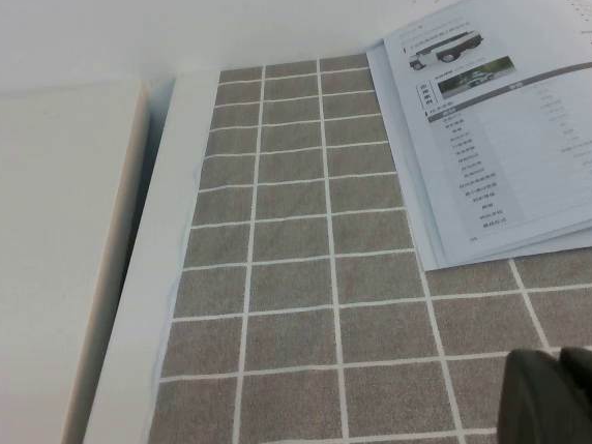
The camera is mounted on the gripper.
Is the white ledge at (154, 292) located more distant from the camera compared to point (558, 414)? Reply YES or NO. YES
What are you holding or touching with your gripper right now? I don't appear to be holding or touching anything.
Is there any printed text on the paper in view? Yes, the paper has printed text on it.
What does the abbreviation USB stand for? Universal Serial Bus
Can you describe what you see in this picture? I see a grey tiled surface with light grout lines, white borders on the left, some printed sheets of paper at the upper right, and a dark object poking in at the lower right corner.
